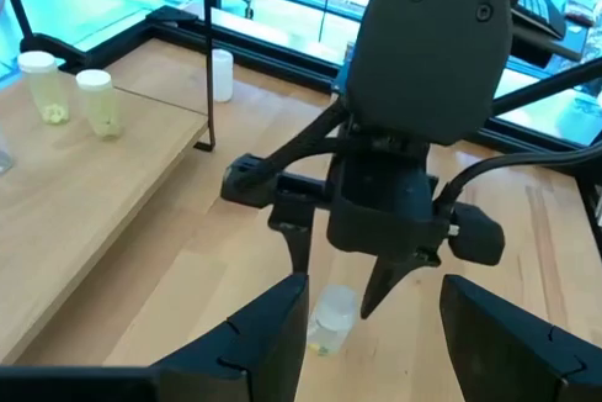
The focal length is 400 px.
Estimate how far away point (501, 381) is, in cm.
7.5
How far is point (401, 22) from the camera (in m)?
0.150
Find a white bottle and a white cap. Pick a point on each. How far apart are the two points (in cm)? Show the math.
White bottle: at (333, 318), depth ≈ 31.0 cm
White cap: at (35, 61), depth ≈ 34.5 cm
Difference across the image ≈ 34.0 cm
Depth difference = 34.5 − 31.0 = 3.5 cm
Total distance = √(difference across the image² + depth difference²) = √(34.0² + 3.5²) = 34.2 cm
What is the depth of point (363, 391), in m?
0.325
